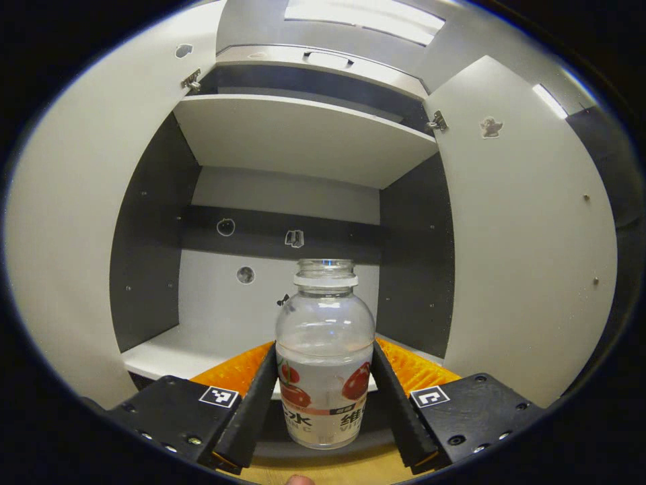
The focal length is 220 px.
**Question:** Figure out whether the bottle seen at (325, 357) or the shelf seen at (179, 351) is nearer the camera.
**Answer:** The bottle.

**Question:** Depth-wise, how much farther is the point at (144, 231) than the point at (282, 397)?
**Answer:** 129 millimeters.

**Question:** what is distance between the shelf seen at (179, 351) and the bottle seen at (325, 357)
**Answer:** 318 millimeters.

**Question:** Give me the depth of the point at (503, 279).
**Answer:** 189 millimeters.

